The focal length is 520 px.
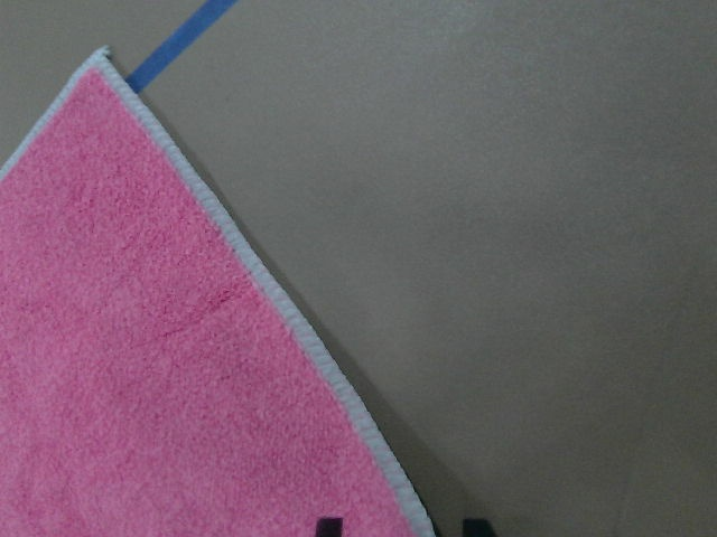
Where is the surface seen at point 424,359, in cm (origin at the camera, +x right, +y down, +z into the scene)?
(2.1, 3.0, 16.6)

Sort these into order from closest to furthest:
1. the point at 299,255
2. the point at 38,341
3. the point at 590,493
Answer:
1. the point at 590,493
2. the point at 299,255
3. the point at 38,341

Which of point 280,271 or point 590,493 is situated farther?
point 280,271

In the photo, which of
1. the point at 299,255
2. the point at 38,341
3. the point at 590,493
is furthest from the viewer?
the point at 38,341

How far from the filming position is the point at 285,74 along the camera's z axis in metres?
0.193

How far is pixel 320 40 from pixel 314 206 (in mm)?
61

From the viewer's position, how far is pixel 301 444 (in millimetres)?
175

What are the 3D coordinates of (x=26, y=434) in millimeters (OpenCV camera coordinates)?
(-142, 72, 220)

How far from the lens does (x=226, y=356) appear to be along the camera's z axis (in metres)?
0.188

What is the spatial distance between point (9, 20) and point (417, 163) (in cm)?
22.3

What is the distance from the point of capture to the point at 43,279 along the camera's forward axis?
8.84 inches

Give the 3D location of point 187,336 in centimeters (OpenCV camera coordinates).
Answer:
(-6.4, 2.6, 19.5)

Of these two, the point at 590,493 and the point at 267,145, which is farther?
the point at 267,145

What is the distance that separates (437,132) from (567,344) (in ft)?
0.256

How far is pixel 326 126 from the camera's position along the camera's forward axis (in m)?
0.185

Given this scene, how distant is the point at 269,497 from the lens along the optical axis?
0.581 feet

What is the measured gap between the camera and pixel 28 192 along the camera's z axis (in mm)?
233

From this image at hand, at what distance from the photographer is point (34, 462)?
0.217 metres

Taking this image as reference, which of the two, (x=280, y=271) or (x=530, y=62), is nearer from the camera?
(x=530, y=62)

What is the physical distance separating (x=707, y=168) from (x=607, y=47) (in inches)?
1.80

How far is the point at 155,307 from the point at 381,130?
0.110 m

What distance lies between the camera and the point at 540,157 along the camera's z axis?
15.8cm

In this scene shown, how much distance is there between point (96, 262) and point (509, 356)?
0.548 feet
